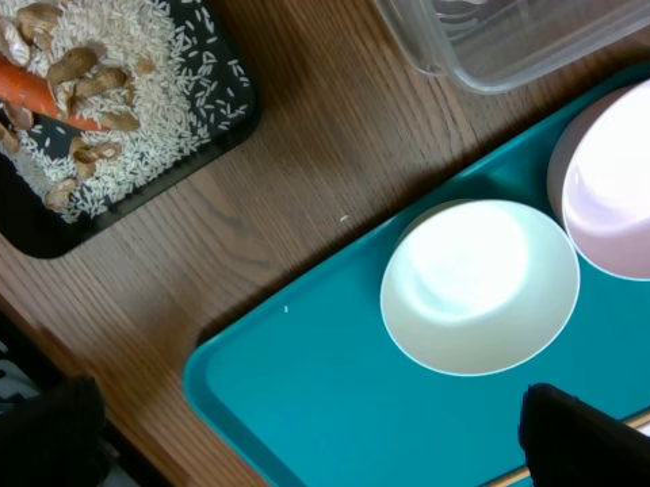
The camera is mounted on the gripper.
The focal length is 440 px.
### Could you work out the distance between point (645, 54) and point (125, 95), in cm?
approx. 31.7 cm

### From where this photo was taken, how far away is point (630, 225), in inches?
approx. 11.7 in

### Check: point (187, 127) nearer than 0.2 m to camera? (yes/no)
no

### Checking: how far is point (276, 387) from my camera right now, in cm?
approx. 35.5 cm

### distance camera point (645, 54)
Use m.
approx. 0.269 m

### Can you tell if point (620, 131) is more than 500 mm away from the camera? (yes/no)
no

